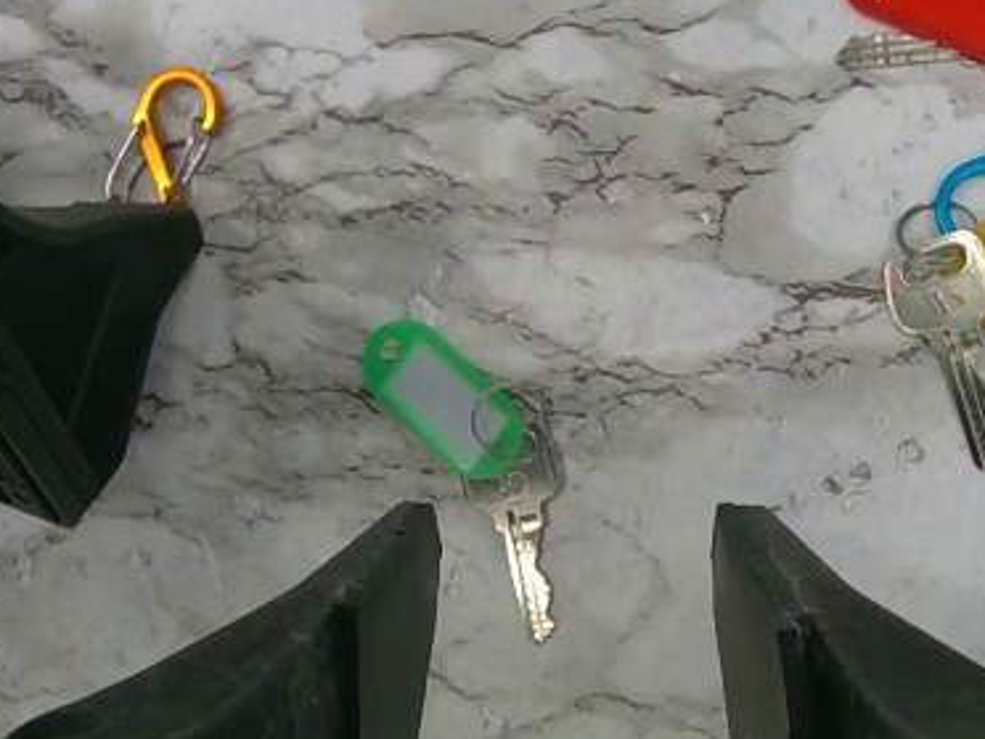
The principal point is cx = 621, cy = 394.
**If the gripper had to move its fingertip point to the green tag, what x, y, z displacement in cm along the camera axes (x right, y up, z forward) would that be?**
(-4.3, 2.2, 10.8)

